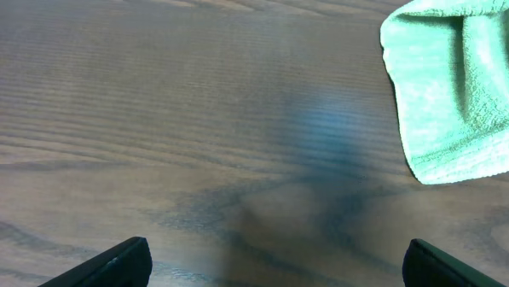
Is the fingertip distance to the cloth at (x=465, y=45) shorter than 710 millimetres? Yep
